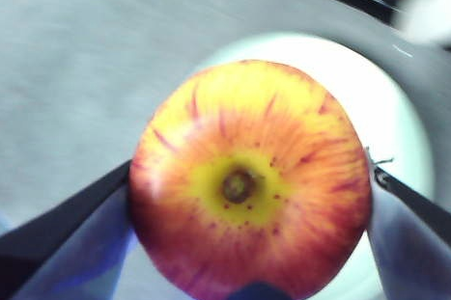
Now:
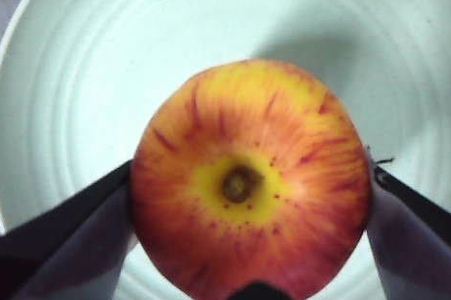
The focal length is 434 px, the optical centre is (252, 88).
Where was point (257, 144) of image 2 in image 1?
moved
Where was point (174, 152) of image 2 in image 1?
moved
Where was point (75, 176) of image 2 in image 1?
hidden
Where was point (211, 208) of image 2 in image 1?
moved
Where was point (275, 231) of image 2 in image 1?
moved
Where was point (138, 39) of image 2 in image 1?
hidden
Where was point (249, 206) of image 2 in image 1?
moved
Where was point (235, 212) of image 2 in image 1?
moved
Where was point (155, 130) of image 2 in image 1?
moved
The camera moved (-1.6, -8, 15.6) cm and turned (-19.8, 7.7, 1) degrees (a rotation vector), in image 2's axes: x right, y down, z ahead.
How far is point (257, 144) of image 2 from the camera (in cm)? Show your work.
In image 1: it moved, so can't triangulate
Depth ≈ 10.7 cm
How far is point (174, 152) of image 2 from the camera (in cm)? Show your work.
In image 1: it moved, so can't triangulate
Depth ≈ 10.8 cm
